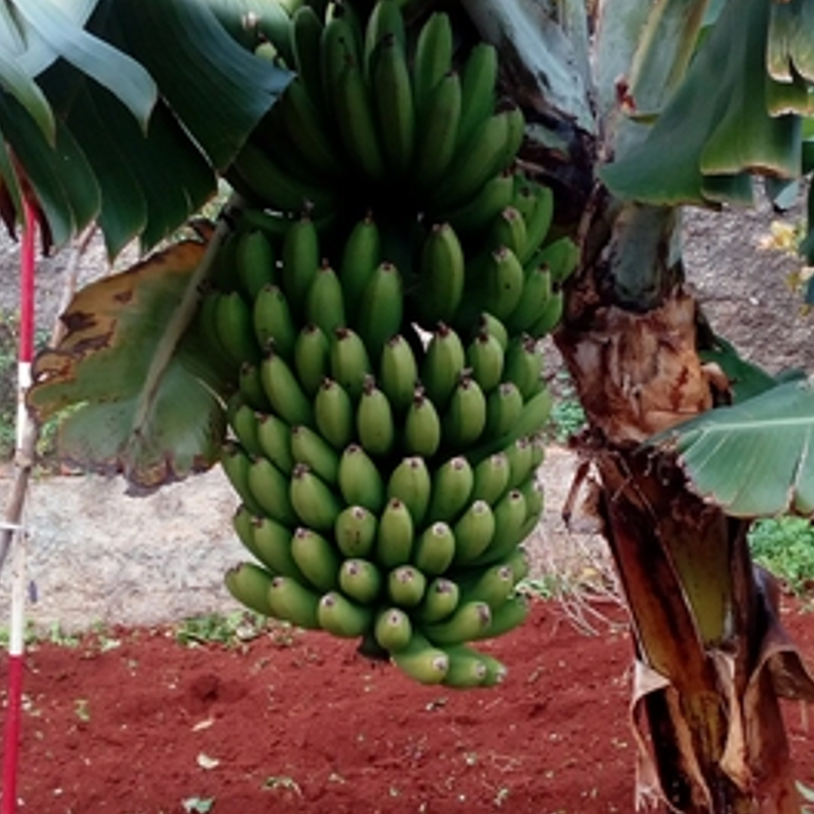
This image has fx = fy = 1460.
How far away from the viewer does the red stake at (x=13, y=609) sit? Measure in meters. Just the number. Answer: 2.72
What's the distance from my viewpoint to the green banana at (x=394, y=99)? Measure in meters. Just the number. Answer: 1.80
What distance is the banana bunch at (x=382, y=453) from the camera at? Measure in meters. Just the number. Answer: 1.81
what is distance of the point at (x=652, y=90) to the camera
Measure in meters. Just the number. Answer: 2.09
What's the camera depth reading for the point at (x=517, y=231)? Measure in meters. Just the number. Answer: 1.86
